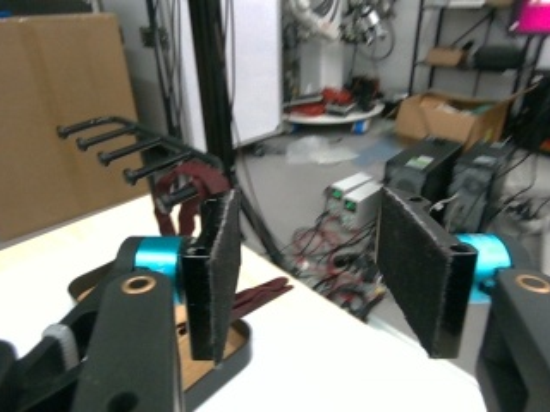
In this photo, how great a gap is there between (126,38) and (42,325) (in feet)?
7.198

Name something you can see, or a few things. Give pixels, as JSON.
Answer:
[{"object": "strap", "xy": [191, 182]}]

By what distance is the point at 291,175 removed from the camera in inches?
88.14

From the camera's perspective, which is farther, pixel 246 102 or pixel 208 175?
pixel 246 102

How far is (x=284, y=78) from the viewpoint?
117.11 inches

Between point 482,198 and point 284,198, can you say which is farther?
point 284,198

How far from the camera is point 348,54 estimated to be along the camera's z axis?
3284mm

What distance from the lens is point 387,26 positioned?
9.733 feet

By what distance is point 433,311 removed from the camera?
3.02 inches

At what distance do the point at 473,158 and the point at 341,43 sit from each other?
1755mm

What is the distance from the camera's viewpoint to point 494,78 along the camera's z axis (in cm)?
265.9

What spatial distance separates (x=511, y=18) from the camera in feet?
3.970

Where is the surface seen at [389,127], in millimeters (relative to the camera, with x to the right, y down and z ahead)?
(904, -620, 2967)

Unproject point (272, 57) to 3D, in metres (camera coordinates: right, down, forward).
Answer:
(-0.017, -0.918, 2.302)

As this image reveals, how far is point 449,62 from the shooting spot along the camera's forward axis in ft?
8.806

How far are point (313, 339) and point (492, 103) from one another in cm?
241.5

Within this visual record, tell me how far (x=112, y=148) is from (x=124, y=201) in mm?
296

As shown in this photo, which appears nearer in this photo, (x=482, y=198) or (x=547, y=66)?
(x=482, y=198)
